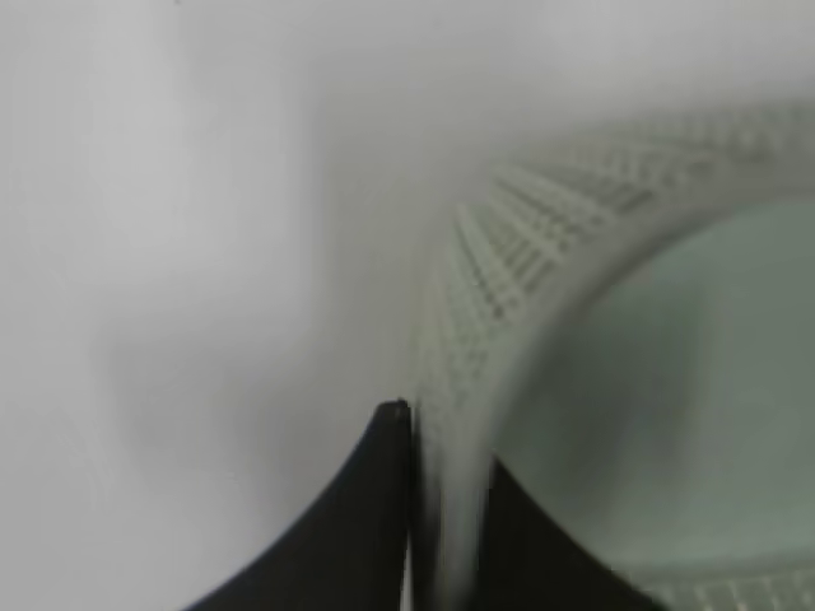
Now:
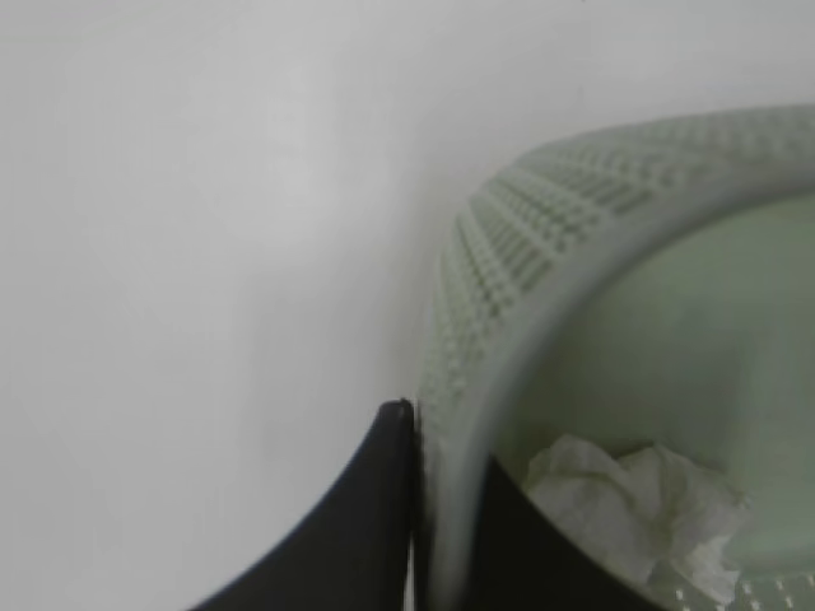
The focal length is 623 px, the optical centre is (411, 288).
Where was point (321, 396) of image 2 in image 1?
out of view
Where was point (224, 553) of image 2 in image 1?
out of view
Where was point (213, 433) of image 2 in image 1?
out of view
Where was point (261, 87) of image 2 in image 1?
out of view
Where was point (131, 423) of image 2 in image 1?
out of view
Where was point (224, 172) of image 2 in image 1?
out of view
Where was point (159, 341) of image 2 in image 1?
out of view
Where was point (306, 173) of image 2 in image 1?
out of view
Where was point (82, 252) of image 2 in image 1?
out of view
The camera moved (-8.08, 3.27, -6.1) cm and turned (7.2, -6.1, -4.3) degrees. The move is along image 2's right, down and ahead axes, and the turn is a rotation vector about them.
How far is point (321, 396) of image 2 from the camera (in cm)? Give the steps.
Match in image 1: out of view, so can't triangulate
Depth by eye ≈ 19.8 cm
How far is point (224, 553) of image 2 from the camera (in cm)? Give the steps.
Match in image 1: out of view, so can't triangulate
Depth by eye ≈ 21.0 cm
